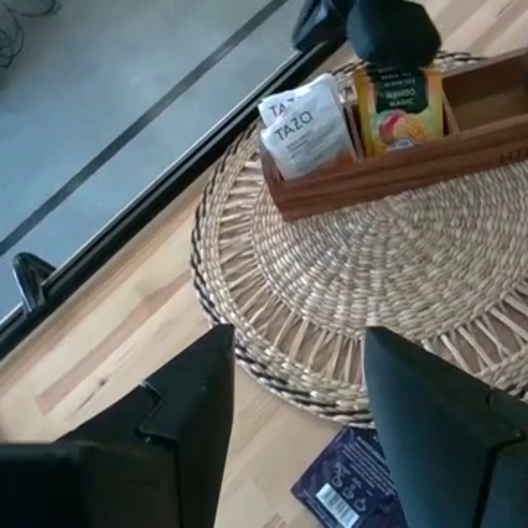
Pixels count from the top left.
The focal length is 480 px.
Relative to the jaws, the side-to-side position of the orange sachet @ 396,81 is 93 mm right.
The white tea sachet @ 304,125 lies at roughly 373 mm from the camera.
The orange sachet @ 396,81 sits 373 mm from the camera.
The gripper-frame vertical offset from the gripper line to the white tea sachet @ 304,125 comes out to 33 mm up.
